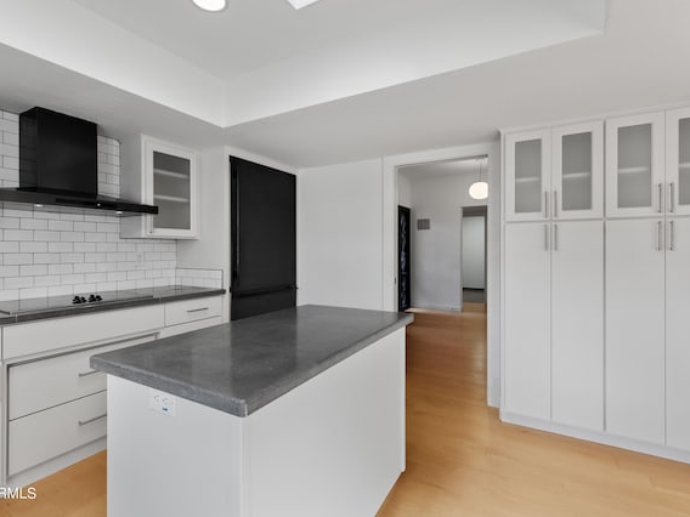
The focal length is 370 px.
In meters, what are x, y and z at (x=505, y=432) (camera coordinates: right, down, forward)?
(1.14, 1.24, 2.68)

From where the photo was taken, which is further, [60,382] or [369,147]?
[369,147]

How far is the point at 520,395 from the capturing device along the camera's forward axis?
2.80 metres

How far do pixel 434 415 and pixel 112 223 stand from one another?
2.99 meters

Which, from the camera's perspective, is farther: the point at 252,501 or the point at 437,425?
the point at 437,425

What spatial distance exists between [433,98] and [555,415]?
233cm

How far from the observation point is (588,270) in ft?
8.44

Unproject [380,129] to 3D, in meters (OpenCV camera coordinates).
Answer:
(0.27, -0.99, 2.85)

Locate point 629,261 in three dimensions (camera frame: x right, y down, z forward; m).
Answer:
(1.85, 0.02, 2.46)

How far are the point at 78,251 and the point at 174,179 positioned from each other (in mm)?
933

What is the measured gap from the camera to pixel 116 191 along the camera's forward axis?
10.0ft

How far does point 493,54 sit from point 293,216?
107 inches

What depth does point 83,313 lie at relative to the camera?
85.9 inches

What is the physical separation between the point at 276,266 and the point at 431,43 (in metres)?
2.52

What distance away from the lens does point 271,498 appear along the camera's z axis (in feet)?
3.51

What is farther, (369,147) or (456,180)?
(456,180)

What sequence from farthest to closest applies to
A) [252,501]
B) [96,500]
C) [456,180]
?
[456,180]
[96,500]
[252,501]

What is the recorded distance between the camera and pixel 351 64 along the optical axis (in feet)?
7.20

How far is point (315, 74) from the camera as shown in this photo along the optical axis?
7.65 feet

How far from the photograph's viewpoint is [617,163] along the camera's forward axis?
250 centimetres

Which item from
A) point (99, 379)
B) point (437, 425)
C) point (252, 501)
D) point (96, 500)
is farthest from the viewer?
point (437, 425)

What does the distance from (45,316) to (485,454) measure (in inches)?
107

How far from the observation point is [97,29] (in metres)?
1.93
